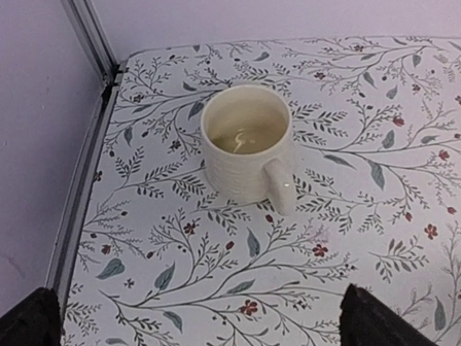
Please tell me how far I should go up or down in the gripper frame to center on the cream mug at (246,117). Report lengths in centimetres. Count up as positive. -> -6.3
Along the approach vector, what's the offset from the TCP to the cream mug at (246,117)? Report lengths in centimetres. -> 29.3
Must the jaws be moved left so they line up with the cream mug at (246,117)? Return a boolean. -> false
